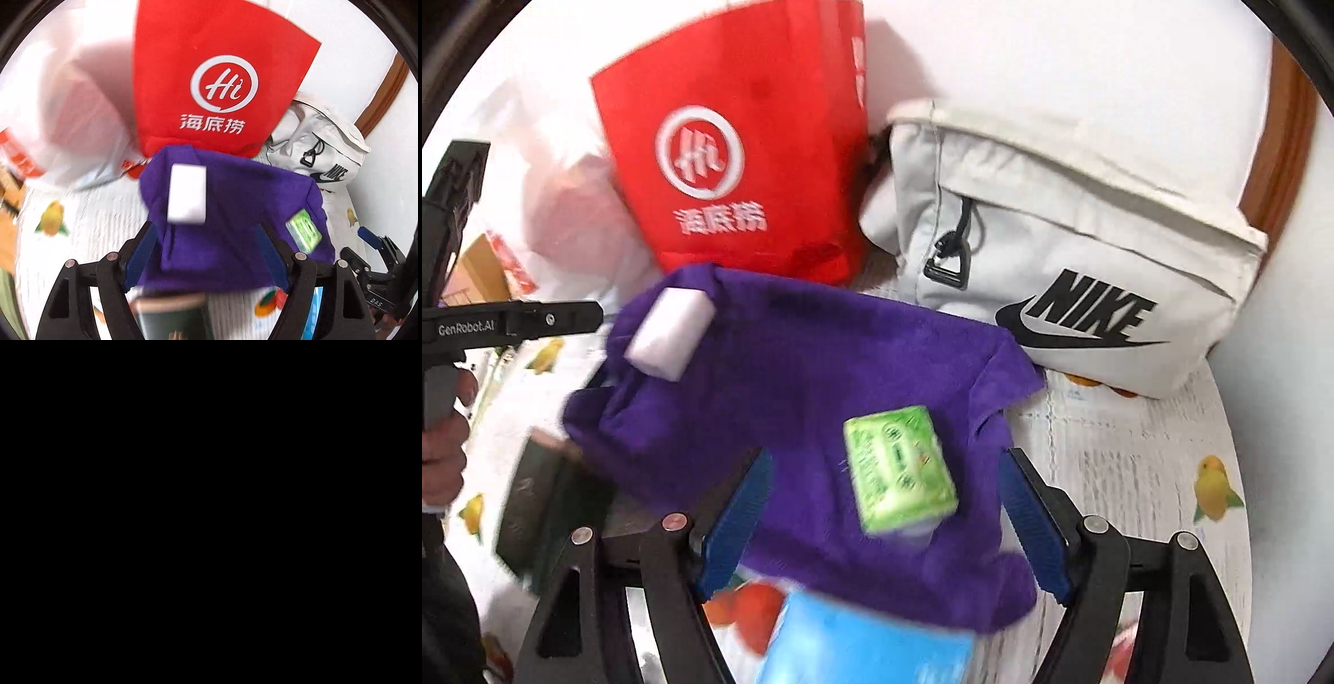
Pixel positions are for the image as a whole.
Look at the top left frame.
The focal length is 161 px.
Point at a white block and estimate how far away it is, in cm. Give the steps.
Position in the image: (186, 193)
Edge pixels: (186, 224), (188, 164)
Span in pixels = √((188 - 186)² + (224 - 164)²) = 60 px
Real span ≈ 8.6 cm
Distance from the camera = focal length · real span / span in pixels = 161 · 8.6 / 60 = 23.1 cm
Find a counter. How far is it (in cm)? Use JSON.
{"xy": [99, 222], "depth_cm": 19.8}
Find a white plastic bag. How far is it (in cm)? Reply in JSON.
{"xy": [78, 109], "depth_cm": 12.0}
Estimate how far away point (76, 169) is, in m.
0.16
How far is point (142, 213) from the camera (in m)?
0.23
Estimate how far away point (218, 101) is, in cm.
19.3
